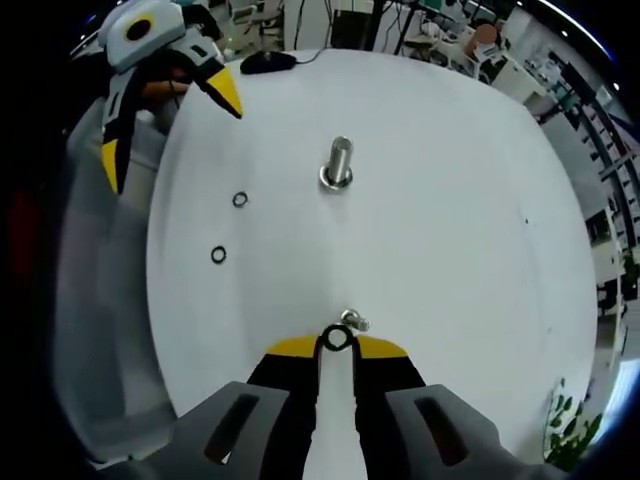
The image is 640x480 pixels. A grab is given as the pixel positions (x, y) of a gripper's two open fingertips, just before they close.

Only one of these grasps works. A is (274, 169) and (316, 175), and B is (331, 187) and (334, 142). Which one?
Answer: B

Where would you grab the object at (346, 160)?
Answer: [[317, 161], [358, 169]]

